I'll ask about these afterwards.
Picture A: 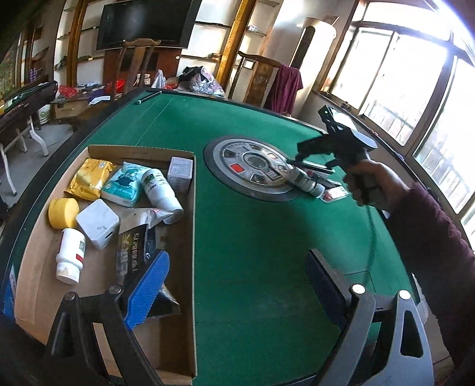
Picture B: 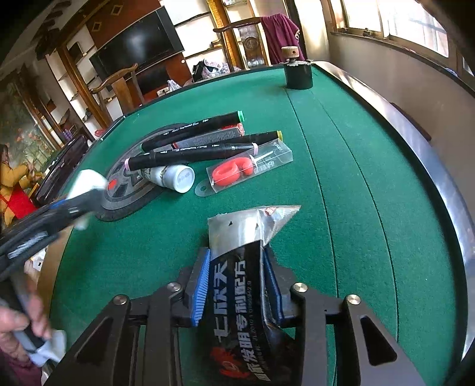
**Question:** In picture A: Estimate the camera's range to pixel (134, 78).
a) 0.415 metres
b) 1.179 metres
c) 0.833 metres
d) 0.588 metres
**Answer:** c

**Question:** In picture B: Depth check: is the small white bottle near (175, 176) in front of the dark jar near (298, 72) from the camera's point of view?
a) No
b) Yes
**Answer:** b

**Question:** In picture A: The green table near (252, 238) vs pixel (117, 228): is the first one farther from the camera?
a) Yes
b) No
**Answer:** a

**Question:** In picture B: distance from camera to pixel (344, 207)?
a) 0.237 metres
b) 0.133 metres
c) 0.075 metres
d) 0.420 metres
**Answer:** b

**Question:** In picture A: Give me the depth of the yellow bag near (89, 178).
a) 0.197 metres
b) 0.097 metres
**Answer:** a

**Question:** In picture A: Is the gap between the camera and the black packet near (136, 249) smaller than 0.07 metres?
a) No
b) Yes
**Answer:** a

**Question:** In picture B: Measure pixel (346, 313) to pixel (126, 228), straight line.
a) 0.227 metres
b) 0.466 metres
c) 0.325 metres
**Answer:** a

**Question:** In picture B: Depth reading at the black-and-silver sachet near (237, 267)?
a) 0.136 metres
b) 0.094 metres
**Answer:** b

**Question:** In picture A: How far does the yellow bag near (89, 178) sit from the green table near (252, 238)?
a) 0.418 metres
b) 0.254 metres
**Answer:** b

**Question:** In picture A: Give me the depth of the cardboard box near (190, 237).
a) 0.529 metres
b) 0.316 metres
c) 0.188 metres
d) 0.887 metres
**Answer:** c

